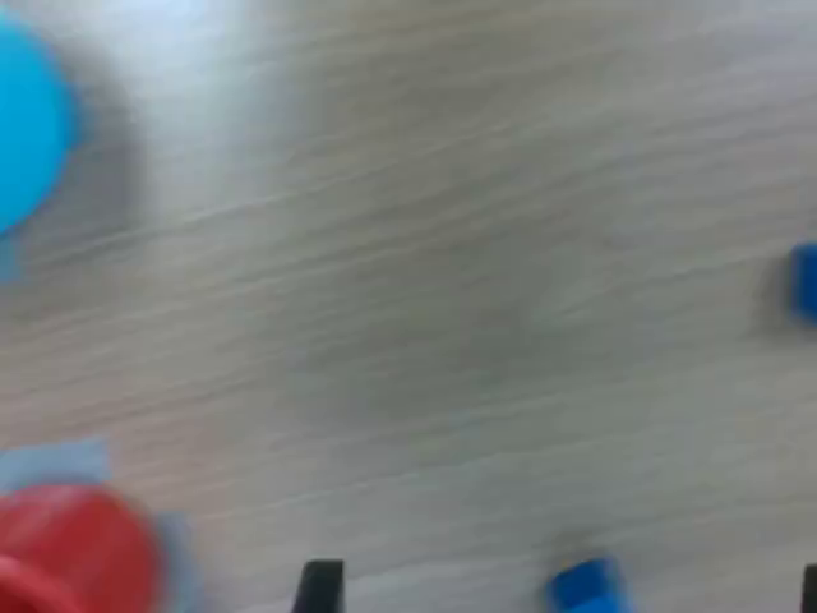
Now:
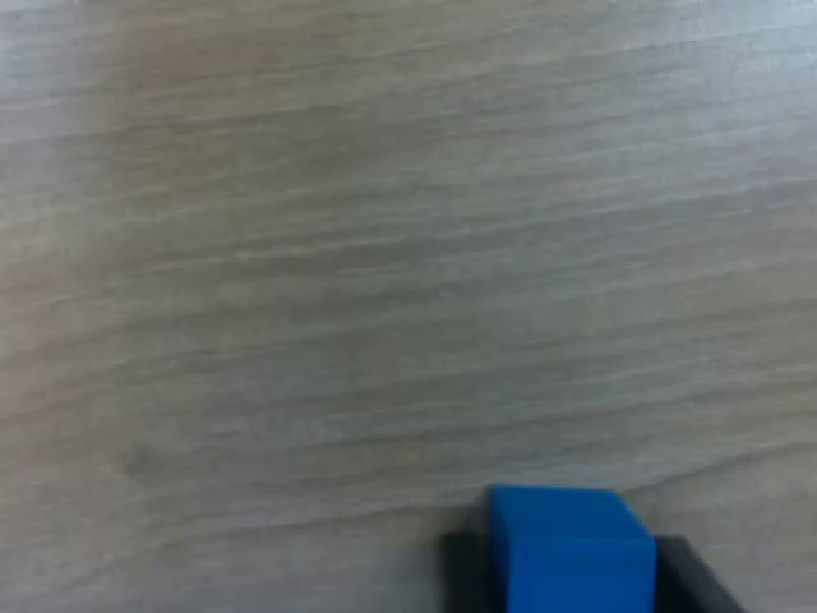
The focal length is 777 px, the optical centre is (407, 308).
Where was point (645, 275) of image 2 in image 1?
out of view
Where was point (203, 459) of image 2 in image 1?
[630, 241]
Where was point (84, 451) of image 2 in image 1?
[567, 240]
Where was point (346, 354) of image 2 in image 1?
[710, 178]
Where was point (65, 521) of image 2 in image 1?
[555, 279]
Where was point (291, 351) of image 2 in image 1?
[679, 178]
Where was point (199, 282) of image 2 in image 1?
[631, 143]
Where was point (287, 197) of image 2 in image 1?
[680, 92]
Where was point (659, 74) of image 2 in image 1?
out of view
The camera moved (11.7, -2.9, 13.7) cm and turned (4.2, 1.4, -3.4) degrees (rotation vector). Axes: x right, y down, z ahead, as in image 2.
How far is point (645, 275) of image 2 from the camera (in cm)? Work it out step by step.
In image 1: out of view, so can't triangulate
Depth by eye: about 15.5 cm
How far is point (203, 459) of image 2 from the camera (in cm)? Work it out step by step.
In image 1: (630, 241)
Lens distortion: small
Corrected for the turn = (630, 241) rotated by (-4.2, -1.4, 3.4) degrees = (611, 311)
Disparity in x = 611 - 203 = 408 px
Pixels from centre = 611 - 407 = 204 px
Depth = (focal length * move right - pixels from centre * move ahead) / disparity = (777 * 11.7 - 204 * 13.7) / 408 = (9090.9 - 2794.8) / 408 = 6296.1 / 408 = 15.4 cm
